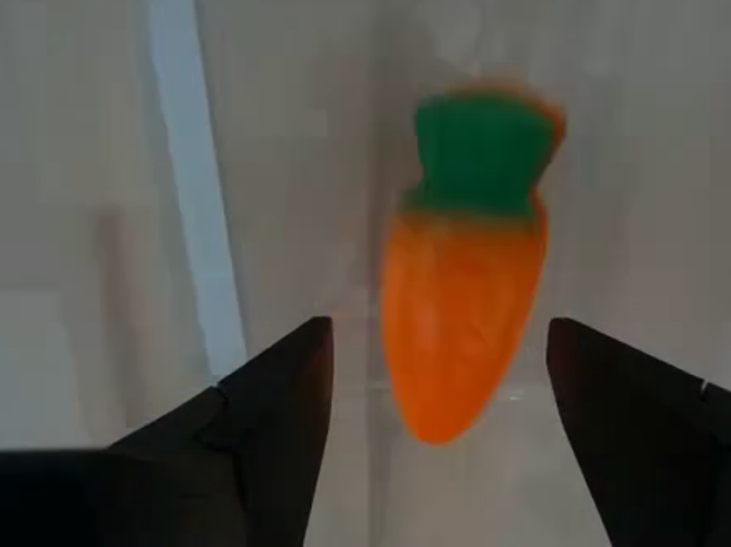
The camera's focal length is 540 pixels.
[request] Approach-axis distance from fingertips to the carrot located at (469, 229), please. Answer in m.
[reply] 0.014 m
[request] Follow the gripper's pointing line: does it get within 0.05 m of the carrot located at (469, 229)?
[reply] Yep
